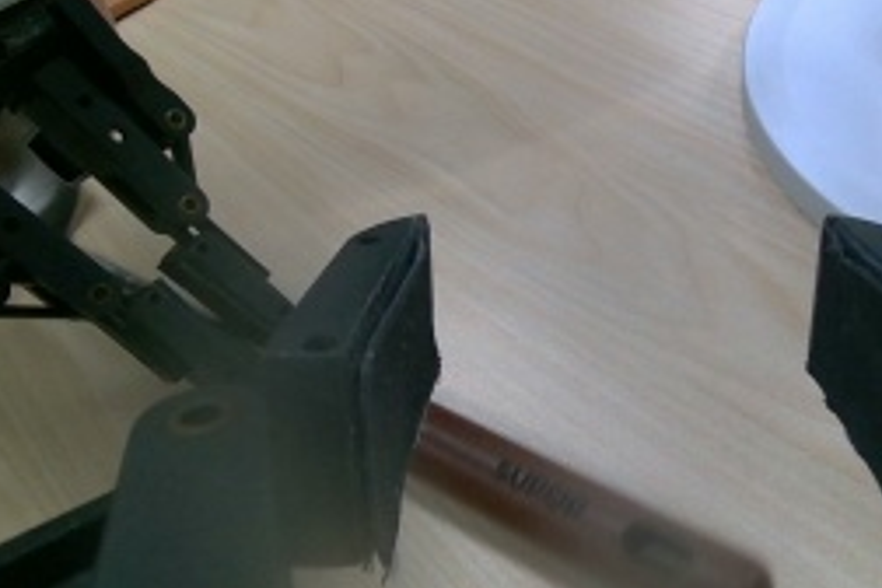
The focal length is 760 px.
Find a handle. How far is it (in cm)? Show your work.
Location: (589, 523)
Edges: (564, 586), (611, 488)
Size in the image = √((611 - 564)² + (586 - 488)²) = 109 px
True size ≈ 2.3 cm
Distance from the camera = focal length · true size / size in the image = 760 · 2.3 / 109 = 16.0 cm
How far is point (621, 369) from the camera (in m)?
0.192
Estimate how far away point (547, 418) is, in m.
0.187
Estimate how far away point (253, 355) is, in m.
0.203
